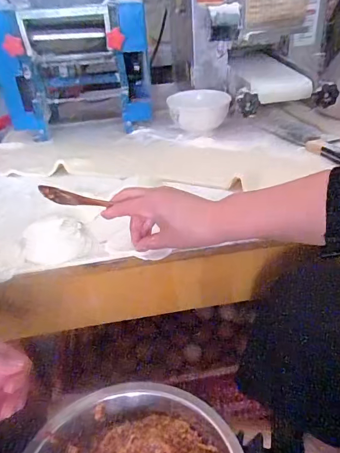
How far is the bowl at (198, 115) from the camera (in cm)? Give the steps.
Edges: (166, 102), (231, 102)
True size ≈ 14.9 cm
Size in the image = 231 - 166 = 65 px
Focal length ≈ 370 px
Depth = focal length × true size / size in the image = 370 × 14.9 / 65 = 84.8 cm
